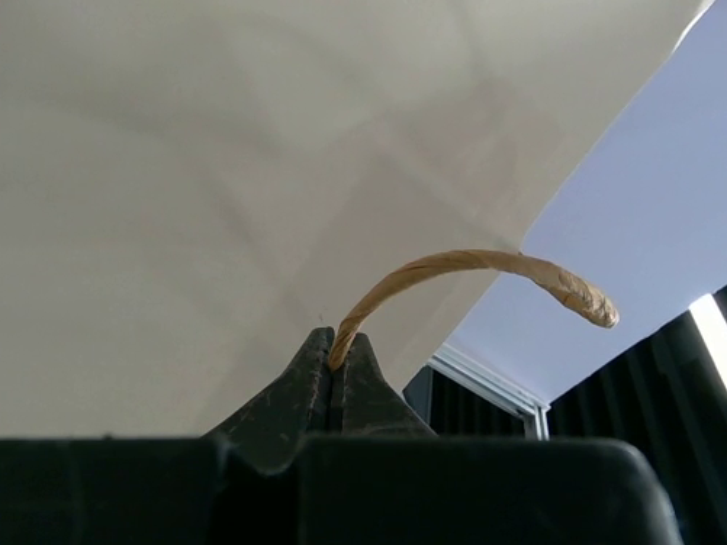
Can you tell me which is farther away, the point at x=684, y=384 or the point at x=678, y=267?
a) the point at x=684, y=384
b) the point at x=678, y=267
a) the point at x=684, y=384

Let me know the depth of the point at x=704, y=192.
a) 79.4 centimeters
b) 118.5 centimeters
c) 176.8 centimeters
a) 79.4 centimeters

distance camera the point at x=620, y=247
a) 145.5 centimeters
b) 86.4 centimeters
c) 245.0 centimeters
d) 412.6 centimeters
b) 86.4 centimeters

